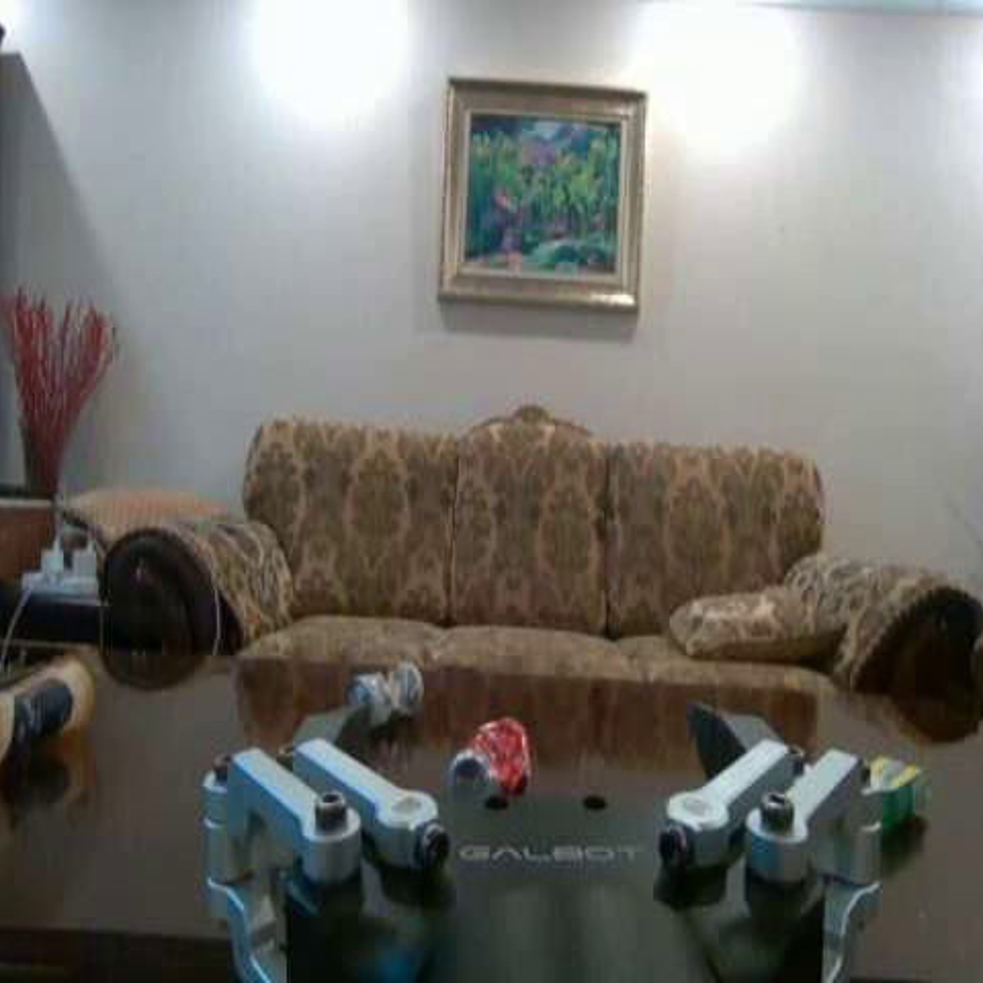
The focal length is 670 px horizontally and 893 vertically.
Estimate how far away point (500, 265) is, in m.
2.660
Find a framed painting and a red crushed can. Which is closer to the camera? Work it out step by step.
Framed painting: pixel (541, 158), depth ≈ 263.8 cm
Red crushed can: pixel (492, 766), depth ≈ 65.8 cm
Compare the depths: 65.8 < 263.8
Closer to the camera: red crushed can
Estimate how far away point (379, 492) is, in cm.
232.7
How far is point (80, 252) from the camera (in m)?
2.645
